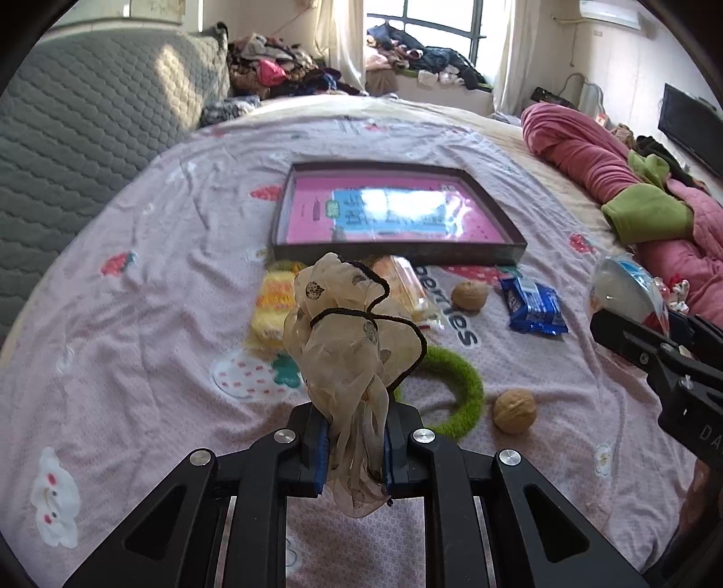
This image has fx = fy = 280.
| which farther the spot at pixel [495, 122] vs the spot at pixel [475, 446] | The spot at pixel [495, 122]. |
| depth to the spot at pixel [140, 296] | 9in. |
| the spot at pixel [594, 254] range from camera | 13in. |
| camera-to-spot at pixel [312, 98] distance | 47in. |
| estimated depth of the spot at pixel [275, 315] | 8in. |
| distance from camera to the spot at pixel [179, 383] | 7in. |
